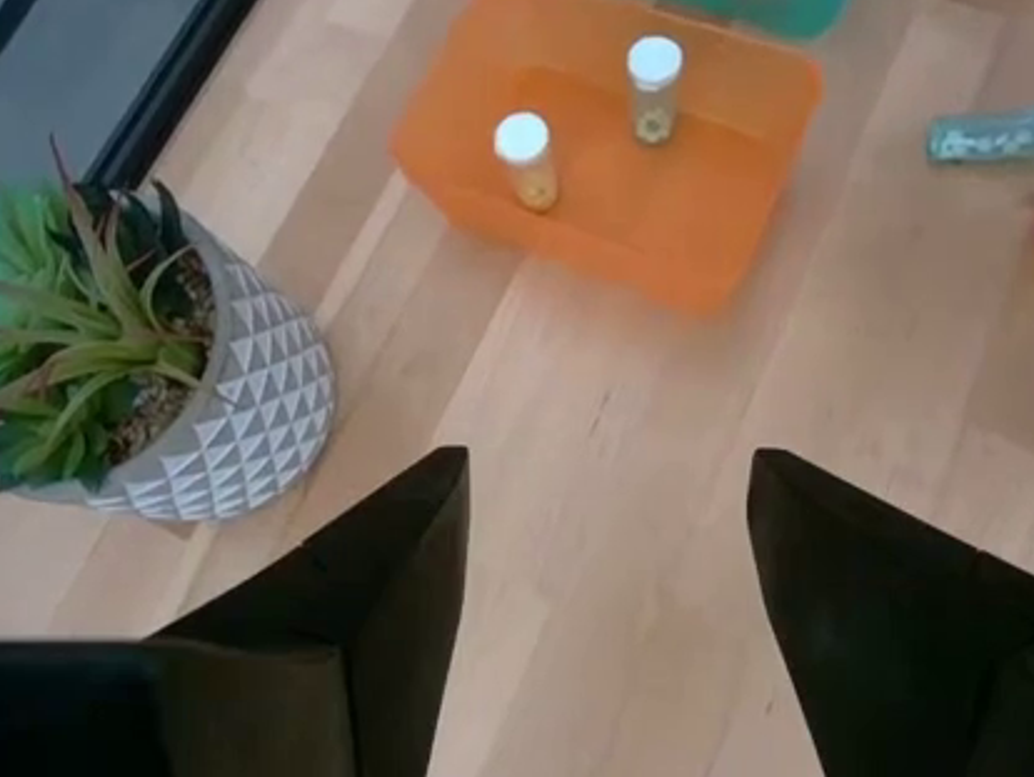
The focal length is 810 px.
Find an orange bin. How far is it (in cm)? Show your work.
Pixel: (658, 221)
Edges: (432, 67), (777, 194)
Apparent span = √((777 − 432)² + (194 − 67)²) = 368 px
Real span ≈ 19.5 cm
Depth = focal length × real span / apparent span = 810 × 19.5 / 368 = 42.9 cm
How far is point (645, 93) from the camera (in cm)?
40.9
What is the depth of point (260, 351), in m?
0.343
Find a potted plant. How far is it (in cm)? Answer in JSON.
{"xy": [123, 371], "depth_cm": 29.5}
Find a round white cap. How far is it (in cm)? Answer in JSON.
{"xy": [523, 128], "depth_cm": 39.5}
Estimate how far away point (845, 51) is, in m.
0.457
